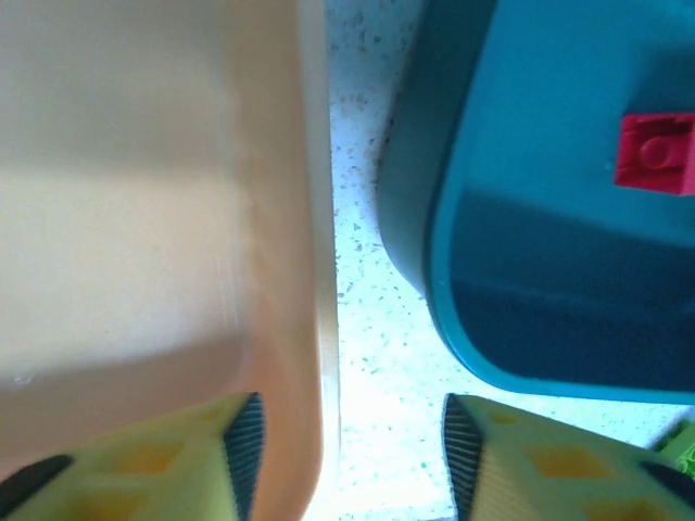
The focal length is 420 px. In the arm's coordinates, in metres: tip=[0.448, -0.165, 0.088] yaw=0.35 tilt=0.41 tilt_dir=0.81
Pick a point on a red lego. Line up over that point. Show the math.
Red lego: at (657, 141)
Where the gripper would land: (339, 392)
Gap right in the picture ≈ 0.156 m
Gap up in the picture ≈ 0.056 m
Picture right, in the arm's axes = (cos(yaw), sin(yaw)) = (cos(0.35), sin(0.35)) = (0.939, 0.343)
Picture up, in the arm's axes = (-sin(yaw), cos(yaw)) = (-0.343, 0.939)
Move = gap right · picture right + gap up · picture up = 0.156 · (0.939, 0.343) + 0.056 · (-0.343, 0.939) = (0.127, 0.106) m
New position = tip + move = (0.448, -0.165) + (0.127, 0.106) = (0.575, -0.059) m
Length of the move = √(0.127² + 0.106²) = 0.165 m
Lined up already (within 0.02 m)? 0.165 ≥ 0.02, so no
